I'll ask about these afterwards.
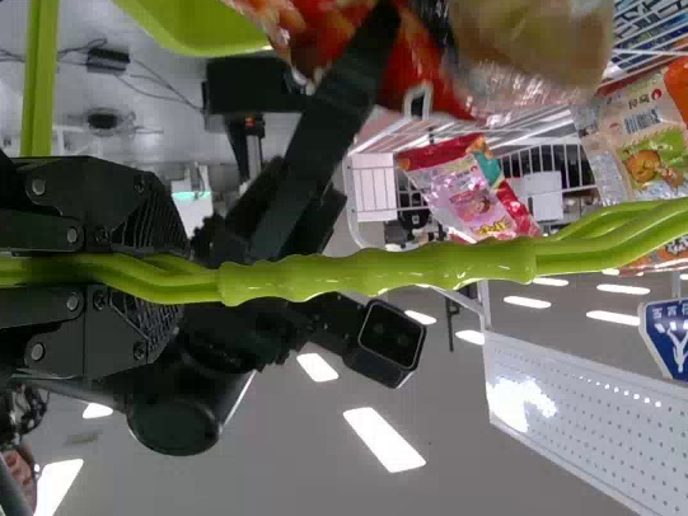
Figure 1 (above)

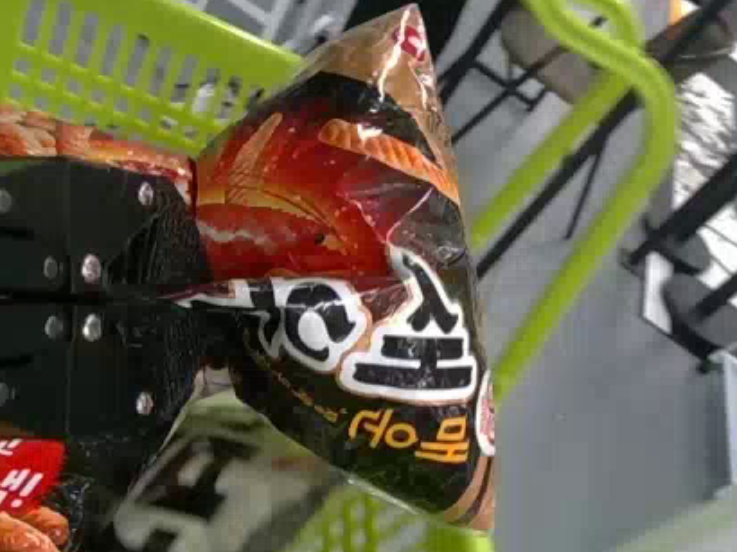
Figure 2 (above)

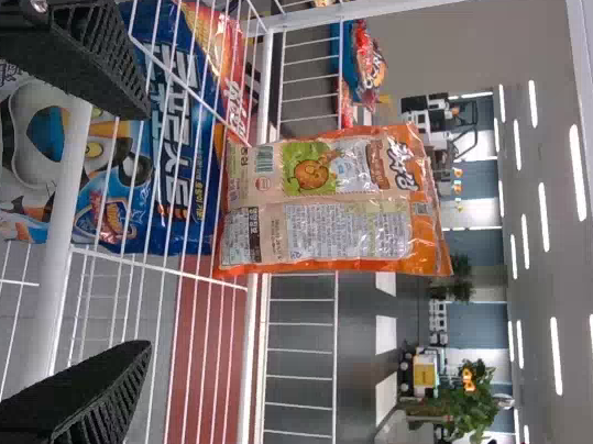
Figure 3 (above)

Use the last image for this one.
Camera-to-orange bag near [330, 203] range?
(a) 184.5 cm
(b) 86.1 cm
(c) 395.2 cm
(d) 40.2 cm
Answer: (d) 40.2 cm
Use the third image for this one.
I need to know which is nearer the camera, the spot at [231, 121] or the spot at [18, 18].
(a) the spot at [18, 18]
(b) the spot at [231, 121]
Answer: (a) the spot at [18, 18]
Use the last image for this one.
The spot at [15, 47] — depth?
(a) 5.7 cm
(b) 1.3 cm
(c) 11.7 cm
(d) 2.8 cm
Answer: (c) 11.7 cm
